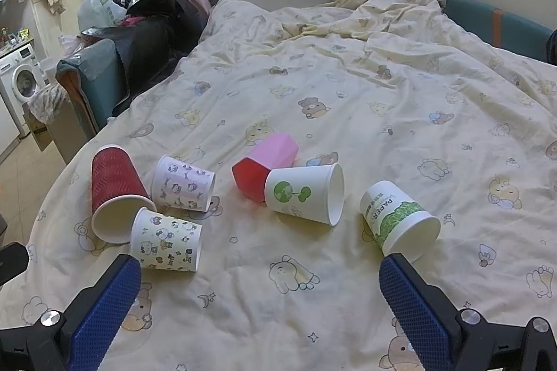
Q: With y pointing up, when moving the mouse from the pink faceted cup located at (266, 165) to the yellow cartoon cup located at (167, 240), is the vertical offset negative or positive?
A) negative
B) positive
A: A) negative
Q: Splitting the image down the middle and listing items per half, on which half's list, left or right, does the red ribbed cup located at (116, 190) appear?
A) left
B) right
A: A) left
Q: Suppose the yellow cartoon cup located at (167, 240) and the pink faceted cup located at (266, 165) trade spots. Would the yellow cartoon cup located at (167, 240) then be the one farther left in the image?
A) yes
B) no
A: B) no
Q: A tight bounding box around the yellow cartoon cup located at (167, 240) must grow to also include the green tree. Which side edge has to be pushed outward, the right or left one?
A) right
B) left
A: A) right
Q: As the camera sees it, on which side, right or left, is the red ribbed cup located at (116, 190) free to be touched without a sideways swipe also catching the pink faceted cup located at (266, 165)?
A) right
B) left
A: B) left
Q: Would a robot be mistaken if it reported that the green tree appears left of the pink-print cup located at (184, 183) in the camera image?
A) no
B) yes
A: B) yes
